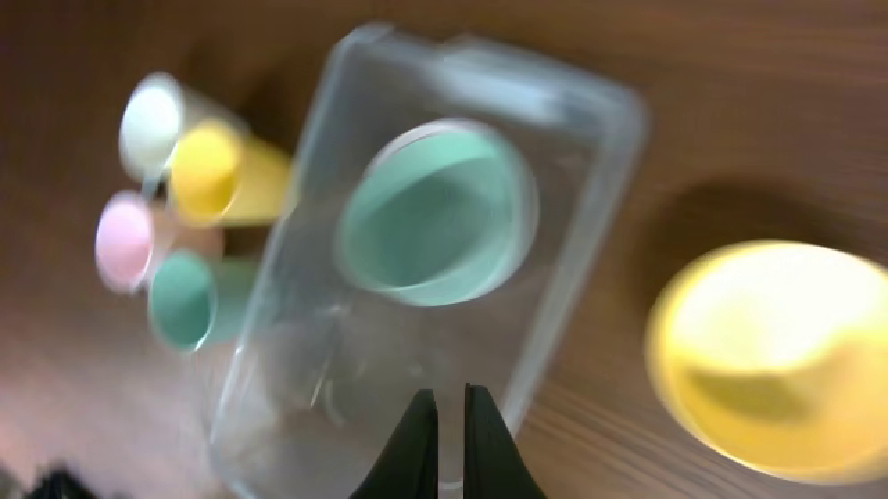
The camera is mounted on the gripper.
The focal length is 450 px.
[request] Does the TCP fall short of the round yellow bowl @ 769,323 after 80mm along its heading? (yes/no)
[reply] Yes
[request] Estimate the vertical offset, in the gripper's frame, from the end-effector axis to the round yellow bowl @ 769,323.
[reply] It's 8.1cm down.
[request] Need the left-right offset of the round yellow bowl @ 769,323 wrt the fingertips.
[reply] Around 19.6cm to the right.
